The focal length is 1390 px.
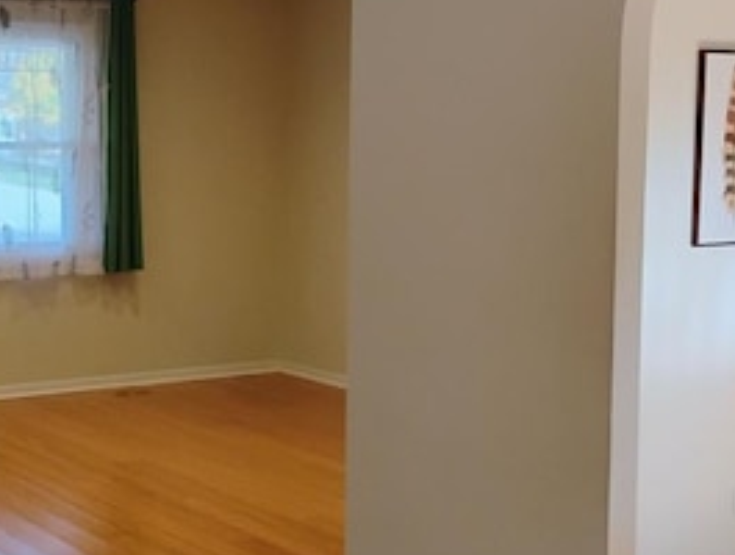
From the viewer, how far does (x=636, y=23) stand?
324cm

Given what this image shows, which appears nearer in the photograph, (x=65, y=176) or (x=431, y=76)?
(x=431, y=76)

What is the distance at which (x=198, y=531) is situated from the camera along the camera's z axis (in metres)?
5.37

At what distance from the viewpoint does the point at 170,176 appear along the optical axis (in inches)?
327

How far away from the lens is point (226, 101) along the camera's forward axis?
27.8 ft

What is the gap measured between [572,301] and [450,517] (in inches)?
28.4

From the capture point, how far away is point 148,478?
20.1ft

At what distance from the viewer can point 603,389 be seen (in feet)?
10.9

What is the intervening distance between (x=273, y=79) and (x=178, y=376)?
195cm

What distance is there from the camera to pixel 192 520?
552cm

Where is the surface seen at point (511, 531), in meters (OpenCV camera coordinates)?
(0.35, 0.63, 3.57)

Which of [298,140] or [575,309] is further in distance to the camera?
[298,140]

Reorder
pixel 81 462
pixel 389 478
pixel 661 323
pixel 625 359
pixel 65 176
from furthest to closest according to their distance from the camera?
pixel 65 176 > pixel 81 462 > pixel 661 323 > pixel 389 478 > pixel 625 359

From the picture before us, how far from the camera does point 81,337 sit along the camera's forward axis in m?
8.06

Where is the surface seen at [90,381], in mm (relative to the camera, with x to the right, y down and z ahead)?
(-1641, 619, 8125)

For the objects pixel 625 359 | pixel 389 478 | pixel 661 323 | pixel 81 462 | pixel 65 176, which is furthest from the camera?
pixel 65 176

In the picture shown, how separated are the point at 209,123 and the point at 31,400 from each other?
2019mm

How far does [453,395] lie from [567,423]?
37 centimetres

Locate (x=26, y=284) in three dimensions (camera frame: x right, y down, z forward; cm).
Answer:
(-195, 4, 780)

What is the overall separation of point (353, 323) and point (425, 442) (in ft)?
1.36

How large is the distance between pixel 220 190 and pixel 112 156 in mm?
866

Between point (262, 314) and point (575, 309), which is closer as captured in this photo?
point (575, 309)

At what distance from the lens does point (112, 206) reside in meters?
7.95
